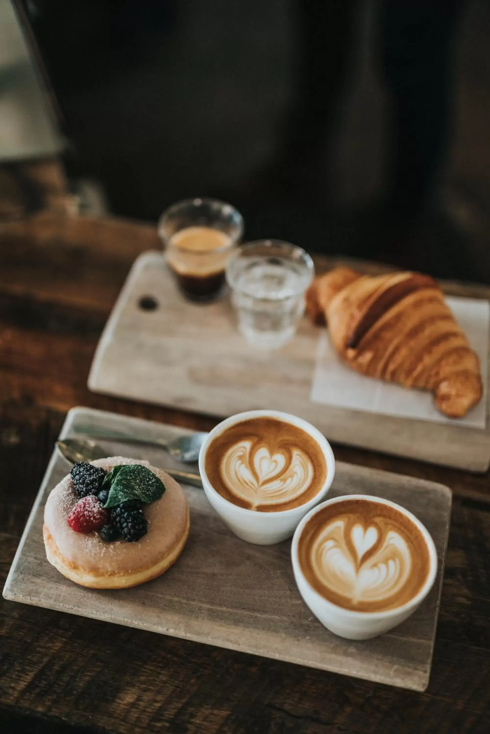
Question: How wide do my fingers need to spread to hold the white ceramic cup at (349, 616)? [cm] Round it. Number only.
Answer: 8

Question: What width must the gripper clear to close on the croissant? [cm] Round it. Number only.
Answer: 8

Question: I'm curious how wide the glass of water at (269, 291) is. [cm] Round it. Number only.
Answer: 6

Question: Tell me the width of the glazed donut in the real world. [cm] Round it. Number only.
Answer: 9

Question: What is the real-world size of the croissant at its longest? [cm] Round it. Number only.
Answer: 14

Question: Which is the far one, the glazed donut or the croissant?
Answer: croissant

